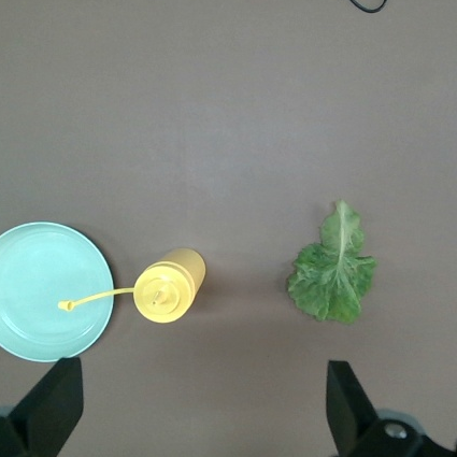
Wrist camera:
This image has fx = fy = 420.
Q: I need the mint-green plate seen at (41, 263) at the green lettuce leaf seen at (330, 282). Do I move it left or right in the picture?
A: right
Q: In this wrist-camera shot, is the mint-green plate seen at (41, 263) to the right or the left of the yellow squeeze bottle seen at (167, 285)?
A: left
Q: Fingers open to 4.5 cm. Is the green lettuce leaf seen at (330, 282) narrow enough for them?
A: nope
